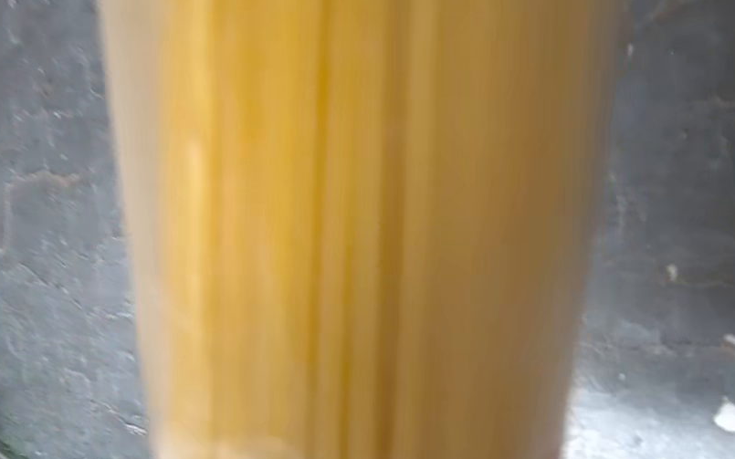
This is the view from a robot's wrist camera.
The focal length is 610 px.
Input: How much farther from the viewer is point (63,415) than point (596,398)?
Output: ~171 millimeters
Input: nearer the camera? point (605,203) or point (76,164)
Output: point (605,203)
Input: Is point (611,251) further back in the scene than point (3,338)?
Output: no
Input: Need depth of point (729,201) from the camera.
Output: ~154 millimeters
